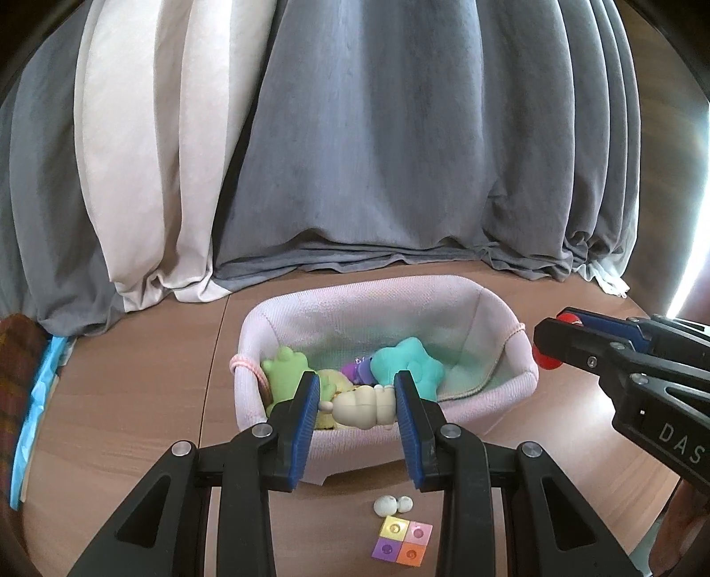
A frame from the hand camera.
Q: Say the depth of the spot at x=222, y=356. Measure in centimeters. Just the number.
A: 33.3
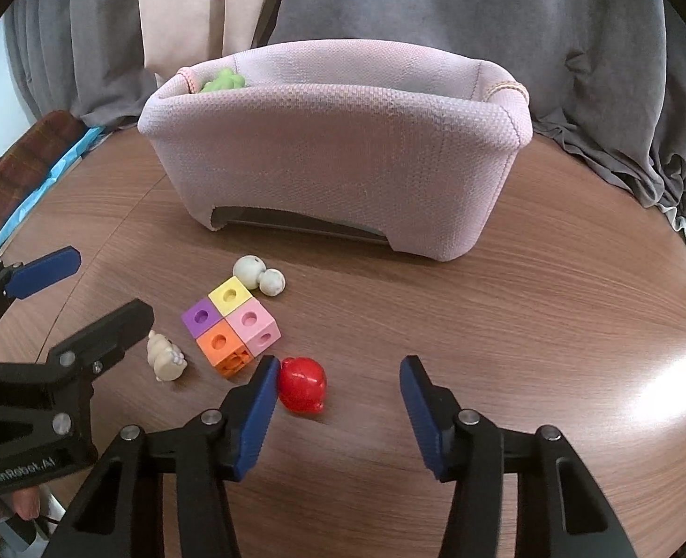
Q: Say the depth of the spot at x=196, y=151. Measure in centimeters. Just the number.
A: 13.5
